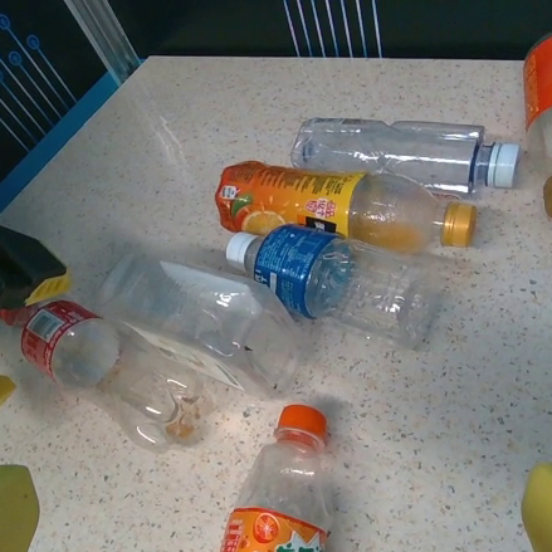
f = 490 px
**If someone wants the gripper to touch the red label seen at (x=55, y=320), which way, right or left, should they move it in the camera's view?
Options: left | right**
left

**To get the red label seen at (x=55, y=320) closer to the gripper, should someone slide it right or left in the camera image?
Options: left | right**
right

